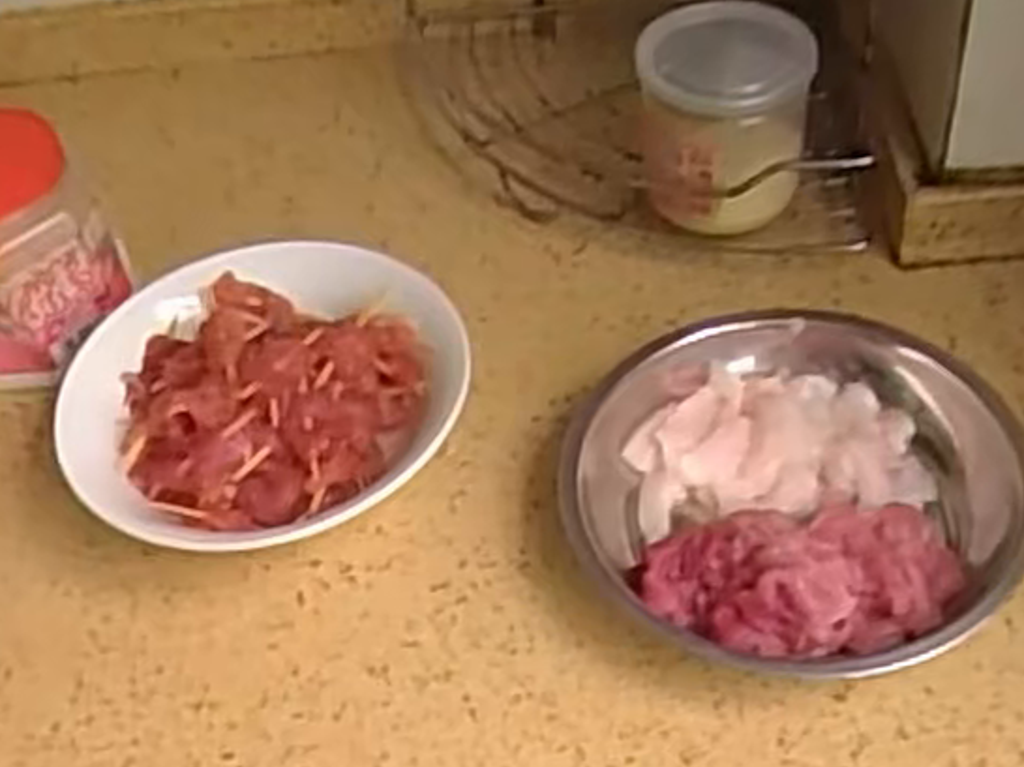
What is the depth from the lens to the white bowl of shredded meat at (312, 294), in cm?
63.0
